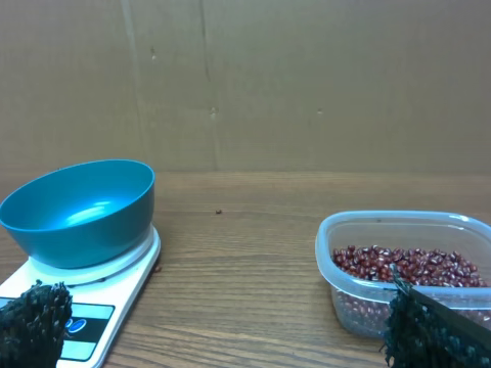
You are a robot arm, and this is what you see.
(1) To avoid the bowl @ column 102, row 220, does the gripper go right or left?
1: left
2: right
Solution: 2
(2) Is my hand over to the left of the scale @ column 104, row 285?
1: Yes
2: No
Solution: 2
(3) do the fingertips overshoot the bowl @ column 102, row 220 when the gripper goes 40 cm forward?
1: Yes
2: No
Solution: 1
